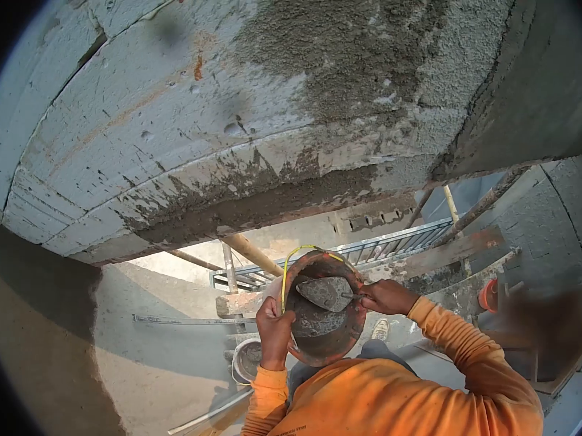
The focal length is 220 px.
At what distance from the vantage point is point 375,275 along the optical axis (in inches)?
60.40

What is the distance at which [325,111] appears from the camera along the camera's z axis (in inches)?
9.52

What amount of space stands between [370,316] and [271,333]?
1175 millimetres

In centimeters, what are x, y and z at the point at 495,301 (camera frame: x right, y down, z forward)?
(145.1, 61.6, 101.5)

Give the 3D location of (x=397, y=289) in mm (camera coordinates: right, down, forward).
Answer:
(241, 164, 453)

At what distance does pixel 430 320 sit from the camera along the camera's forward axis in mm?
364

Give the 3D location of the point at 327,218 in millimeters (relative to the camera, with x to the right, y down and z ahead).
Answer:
(1234, 0, 7590)

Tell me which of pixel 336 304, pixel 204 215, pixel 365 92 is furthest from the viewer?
pixel 336 304

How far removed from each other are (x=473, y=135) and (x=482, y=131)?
2.3 cm

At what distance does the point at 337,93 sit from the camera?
0.217 metres

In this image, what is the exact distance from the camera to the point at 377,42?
6.10 inches

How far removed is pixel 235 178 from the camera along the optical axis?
1.092 ft

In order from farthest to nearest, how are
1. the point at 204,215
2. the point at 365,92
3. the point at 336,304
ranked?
the point at 336,304, the point at 204,215, the point at 365,92

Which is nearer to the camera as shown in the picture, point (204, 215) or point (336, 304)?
point (204, 215)

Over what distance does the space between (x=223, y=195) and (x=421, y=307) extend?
461 mm

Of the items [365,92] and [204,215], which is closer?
[365,92]

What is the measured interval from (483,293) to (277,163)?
1685 millimetres

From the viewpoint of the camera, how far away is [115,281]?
75.4 centimetres

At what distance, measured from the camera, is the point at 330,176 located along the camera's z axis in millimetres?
376

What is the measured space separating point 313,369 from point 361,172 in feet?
1.833

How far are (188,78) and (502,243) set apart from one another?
2327mm

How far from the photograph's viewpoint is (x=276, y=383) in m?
0.345
